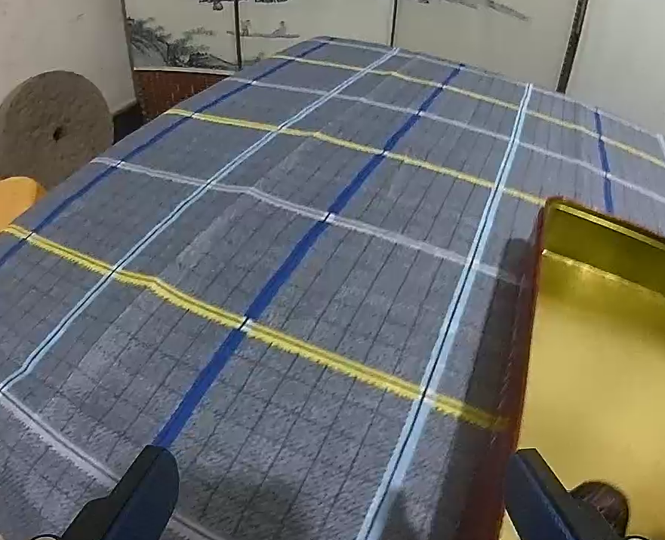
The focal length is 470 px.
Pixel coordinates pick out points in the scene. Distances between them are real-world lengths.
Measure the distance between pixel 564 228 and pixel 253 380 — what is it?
0.217 meters

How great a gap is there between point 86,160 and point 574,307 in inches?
62.29

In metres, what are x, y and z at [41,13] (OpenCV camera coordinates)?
(-0.941, -0.875, 1.133)

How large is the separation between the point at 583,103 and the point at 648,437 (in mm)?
529

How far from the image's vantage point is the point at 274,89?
50.2 cm

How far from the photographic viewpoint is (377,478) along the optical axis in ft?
0.607

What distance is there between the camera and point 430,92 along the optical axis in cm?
52.0

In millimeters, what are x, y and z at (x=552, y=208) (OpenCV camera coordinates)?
(140, -42, 271)

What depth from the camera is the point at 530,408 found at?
0.211 metres

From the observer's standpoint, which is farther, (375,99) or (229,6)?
(229,6)

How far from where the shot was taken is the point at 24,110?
115.5 centimetres

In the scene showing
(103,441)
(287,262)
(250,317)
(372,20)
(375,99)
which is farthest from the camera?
(372,20)

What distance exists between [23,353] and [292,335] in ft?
0.529

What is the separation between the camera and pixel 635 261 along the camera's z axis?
0.269 m

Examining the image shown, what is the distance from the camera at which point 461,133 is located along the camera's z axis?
0.436m

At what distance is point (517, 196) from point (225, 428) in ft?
0.945

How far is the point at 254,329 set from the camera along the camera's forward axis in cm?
24.5

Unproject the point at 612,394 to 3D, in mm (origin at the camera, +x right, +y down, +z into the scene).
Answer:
(157, 65, 218)

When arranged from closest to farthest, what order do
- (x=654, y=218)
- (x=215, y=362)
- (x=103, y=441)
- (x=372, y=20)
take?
(x=103, y=441)
(x=215, y=362)
(x=654, y=218)
(x=372, y=20)

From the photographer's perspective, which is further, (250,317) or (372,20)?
(372,20)

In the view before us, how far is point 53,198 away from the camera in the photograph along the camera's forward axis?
1.112ft

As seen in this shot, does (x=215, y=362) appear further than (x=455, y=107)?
No

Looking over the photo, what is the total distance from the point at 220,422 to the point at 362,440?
67 mm
